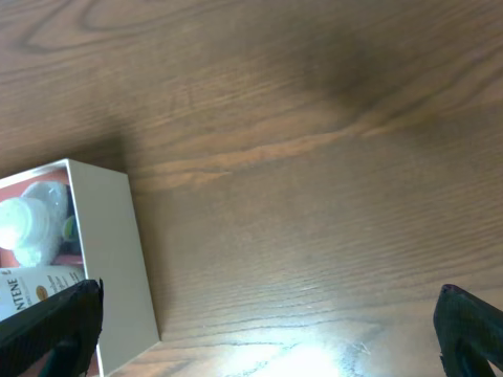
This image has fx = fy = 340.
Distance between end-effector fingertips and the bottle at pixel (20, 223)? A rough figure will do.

0.25 m

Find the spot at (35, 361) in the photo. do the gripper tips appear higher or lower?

higher

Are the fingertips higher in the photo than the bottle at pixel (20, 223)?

no

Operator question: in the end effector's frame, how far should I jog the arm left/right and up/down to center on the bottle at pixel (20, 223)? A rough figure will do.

0.19 m to the left, 0.06 m down

